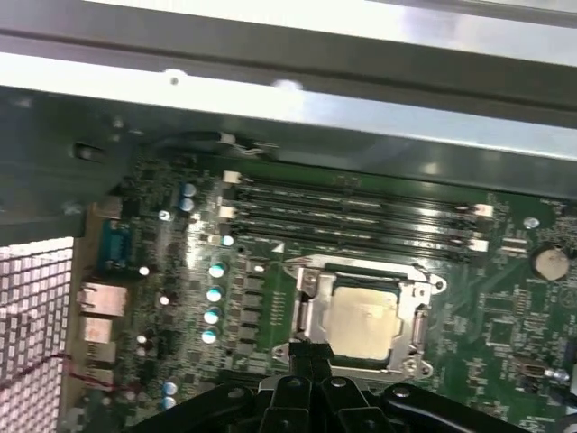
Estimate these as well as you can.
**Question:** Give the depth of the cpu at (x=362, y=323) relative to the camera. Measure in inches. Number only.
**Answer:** 8.7

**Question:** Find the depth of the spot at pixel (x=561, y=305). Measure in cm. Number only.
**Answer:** 22.9

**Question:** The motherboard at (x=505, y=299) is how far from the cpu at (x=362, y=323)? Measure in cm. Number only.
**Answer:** 9.5

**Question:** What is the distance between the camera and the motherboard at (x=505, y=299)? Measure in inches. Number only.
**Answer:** 9.0

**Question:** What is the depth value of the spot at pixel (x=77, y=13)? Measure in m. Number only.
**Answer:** 0.072

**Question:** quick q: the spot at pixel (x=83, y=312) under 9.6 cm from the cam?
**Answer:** no

